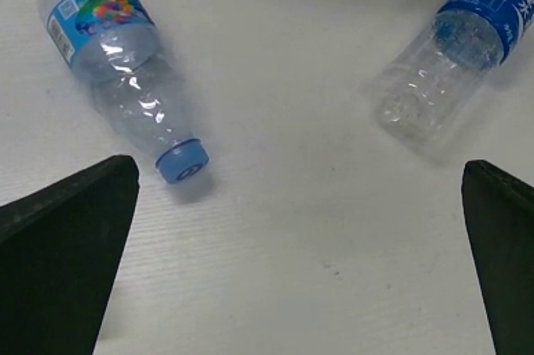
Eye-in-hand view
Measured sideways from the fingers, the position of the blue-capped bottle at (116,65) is 13 centimeters to the left.
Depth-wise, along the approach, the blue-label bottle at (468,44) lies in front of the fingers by 22 centimeters.
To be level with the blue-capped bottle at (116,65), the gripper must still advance 16 centimeters.
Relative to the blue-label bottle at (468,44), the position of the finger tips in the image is lower.
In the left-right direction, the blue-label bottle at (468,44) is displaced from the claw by 12 centimeters to the right.
